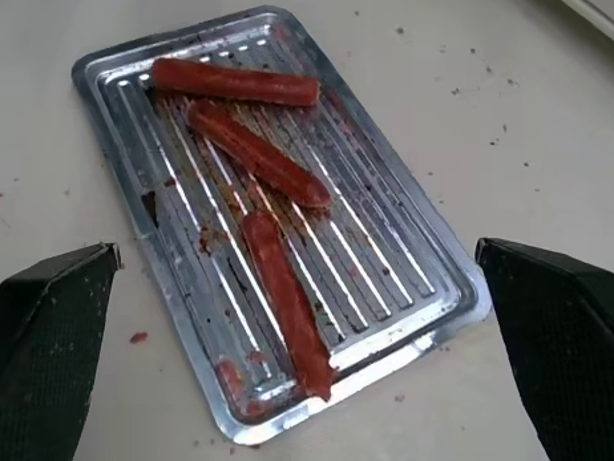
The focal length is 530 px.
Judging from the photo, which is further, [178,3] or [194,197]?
[178,3]

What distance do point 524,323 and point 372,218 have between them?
181mm

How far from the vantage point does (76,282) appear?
8.2 centimetres

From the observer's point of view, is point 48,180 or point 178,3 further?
point 178,3

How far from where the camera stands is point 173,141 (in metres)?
0.275

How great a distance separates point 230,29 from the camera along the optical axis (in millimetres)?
312

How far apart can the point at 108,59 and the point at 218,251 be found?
13.2 cm

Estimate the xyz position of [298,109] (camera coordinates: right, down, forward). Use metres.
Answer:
(-0.005, -0.069, 0.295)

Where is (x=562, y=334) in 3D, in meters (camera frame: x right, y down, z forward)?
(0.037, 0.015, 0.078)

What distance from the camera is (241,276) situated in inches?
9.82

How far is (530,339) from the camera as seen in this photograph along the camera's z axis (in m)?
0.087

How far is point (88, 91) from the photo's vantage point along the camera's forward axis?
10.99 inches

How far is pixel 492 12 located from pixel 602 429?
1.136ft

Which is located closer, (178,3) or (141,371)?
(141,371)

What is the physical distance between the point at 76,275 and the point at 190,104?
0.221 metres

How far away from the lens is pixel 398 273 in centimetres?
25.8

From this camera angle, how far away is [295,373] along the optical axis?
236mm

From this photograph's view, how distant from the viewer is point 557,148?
1.046ft

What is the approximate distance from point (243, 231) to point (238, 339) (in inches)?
2.04

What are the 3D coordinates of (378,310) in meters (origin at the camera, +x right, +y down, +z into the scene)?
(0.033, 0.037, 0.250)
